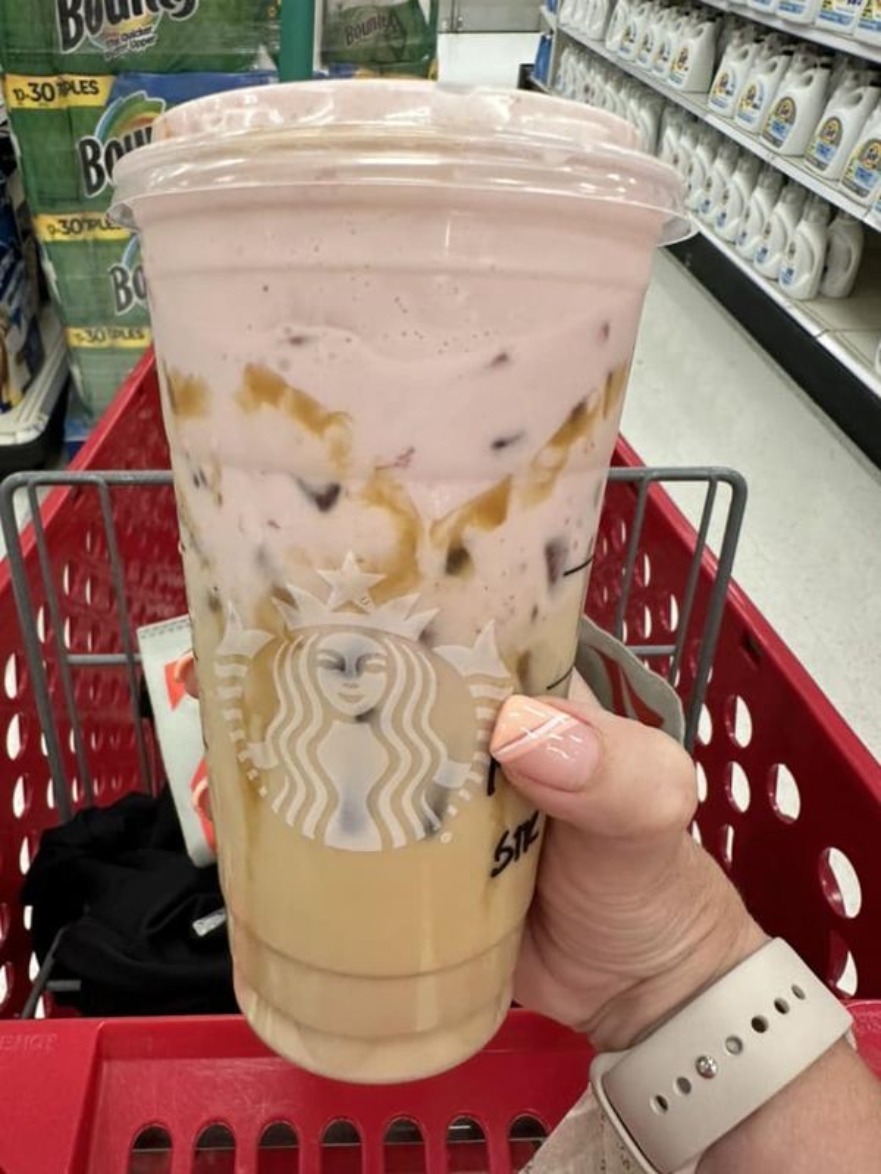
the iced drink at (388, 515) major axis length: 7.2in
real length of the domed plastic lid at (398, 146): 3.8in
